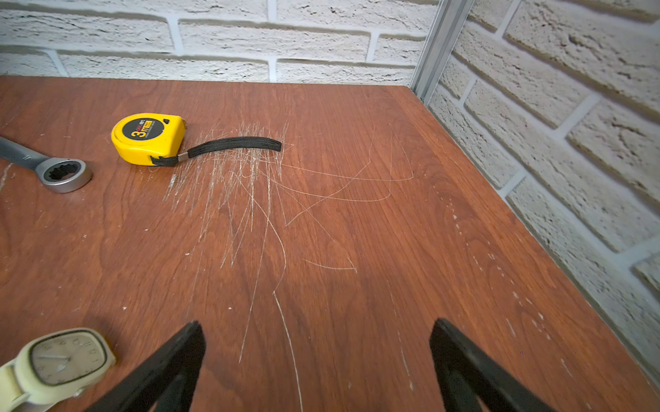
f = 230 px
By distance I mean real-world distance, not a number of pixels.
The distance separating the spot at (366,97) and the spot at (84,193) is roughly 359 millimeters.
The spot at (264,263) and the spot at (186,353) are 92 millimeters apart.
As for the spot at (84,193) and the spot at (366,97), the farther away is the spot at (366,97).
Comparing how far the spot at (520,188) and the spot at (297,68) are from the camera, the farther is the spot at (297,68).
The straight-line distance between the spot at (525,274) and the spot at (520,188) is 106 millimeters.
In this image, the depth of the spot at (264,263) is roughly 176 millimeters.
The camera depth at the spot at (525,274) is 207 millimeters.
